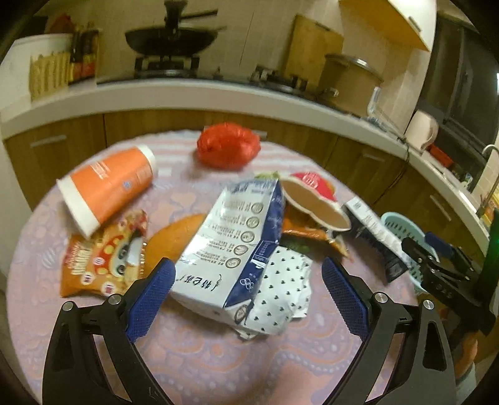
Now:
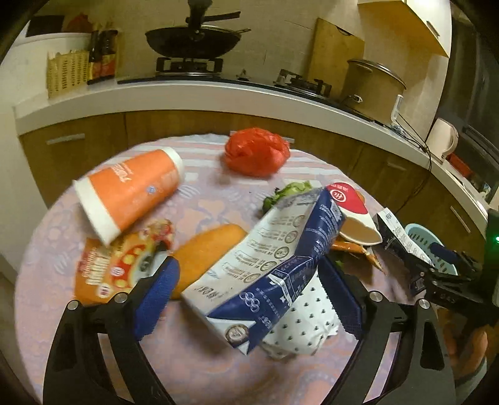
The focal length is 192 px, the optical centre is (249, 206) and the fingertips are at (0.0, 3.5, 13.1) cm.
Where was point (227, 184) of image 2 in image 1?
[198, 178]
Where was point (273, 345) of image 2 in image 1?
[242, 326]
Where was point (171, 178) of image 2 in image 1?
[145, 174]
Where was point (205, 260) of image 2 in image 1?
[177, 247]
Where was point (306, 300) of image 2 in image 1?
[271, 282]
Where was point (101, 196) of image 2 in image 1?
[83, 193]
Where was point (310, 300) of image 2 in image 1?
[274, 282]
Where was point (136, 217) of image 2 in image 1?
[114, 210]
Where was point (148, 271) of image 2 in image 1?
[125, 258]
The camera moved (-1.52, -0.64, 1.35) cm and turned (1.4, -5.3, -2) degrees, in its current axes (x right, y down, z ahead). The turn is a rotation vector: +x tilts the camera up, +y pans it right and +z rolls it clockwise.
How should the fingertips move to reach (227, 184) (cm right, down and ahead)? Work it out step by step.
In image 1: (198, 178)
Lens distortion: small
With the camera's turn undone = (198, 178) rotated by (-1.4, 5.3, 2) degrees = (218, 182)
Parallax in x = 218 - 227 = -9 px, too small to triangulate
Depth ~ 25.6 cm
Right of the camera = (x - centre x) * depth / focal length = (227 - 249) * 25.6 / 192 = -2.9 cm
Down from the camera = (y - centre y) * depth / focal length = (184 - 206) * 25.6 / 192 = -2.9 cm
Offset = (right, down, depth) - fingertips = (-2.9, -2.9, 25.6) - (0.0, 3.5, 13.1) = (-2.9, -6.4, 12.5) cm
Would the fingertips close on that exact spot? no
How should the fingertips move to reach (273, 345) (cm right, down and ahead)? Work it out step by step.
In image 1: (242, 326)
Lens distortion: too large to triangulate
Depth ~ 11.7 cm
Right of the camera ~ 1.8 cm
Down from the camera ~ 10.6 cm
Offset = (right, down, depth) - fingertips = (1.8, 10.6, 11.7) - (0.0, 3.5, 13.1) = (1.8, 7.1, -1.4) cm
Would the fingertips close on that exact spot? no
